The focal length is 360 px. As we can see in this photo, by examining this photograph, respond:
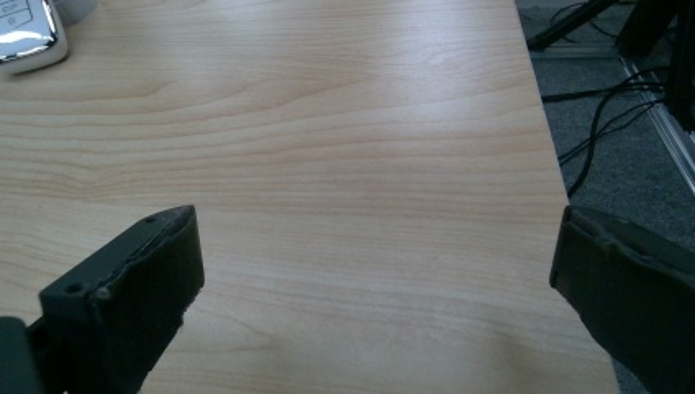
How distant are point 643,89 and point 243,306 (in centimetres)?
138.4

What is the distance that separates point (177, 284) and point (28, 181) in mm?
151

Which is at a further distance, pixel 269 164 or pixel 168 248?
pixel 269 164

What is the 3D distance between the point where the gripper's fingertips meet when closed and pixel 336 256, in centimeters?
2.7

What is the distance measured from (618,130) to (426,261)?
45.69 inches

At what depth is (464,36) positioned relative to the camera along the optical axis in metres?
0.20

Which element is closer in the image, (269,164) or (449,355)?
(449,355)

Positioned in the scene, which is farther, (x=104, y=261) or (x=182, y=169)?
(x=182, y=169)

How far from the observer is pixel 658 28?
1.09m

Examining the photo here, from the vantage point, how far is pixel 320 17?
233mm

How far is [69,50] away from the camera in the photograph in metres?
0.24

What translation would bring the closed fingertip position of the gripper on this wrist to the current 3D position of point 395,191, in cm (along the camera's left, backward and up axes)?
(-1.1, -3.4, 0.9)

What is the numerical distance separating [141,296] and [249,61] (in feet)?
0.58

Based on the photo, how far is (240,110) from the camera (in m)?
0.18

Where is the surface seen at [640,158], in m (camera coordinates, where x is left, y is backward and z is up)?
(-0.776, -0.935, 0.101)

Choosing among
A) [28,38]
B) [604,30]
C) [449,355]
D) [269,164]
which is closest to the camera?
[449,355]

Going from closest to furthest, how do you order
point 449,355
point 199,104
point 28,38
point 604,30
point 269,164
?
1. point 449,355
2. point 269,164
3. point 199,104
4. point 28,38
5. point 604,30

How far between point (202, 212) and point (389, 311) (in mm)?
86

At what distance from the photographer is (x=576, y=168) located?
939 millimetres

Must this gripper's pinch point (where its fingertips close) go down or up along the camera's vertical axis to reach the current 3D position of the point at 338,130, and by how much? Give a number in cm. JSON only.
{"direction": "up", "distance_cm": 3.8}

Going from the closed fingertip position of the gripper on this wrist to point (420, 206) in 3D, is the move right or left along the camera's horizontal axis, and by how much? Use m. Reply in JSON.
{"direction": "right", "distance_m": 0.020}

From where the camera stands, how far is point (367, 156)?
158mm

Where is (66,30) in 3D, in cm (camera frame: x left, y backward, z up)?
(20.2, -25.6, 12.0)

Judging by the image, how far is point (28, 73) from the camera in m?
0.23

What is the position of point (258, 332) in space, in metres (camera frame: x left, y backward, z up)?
(0.029, -0.118, -0.045)

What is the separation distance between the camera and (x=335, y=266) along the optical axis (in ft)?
0.42

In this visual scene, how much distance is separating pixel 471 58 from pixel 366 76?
0.06 m
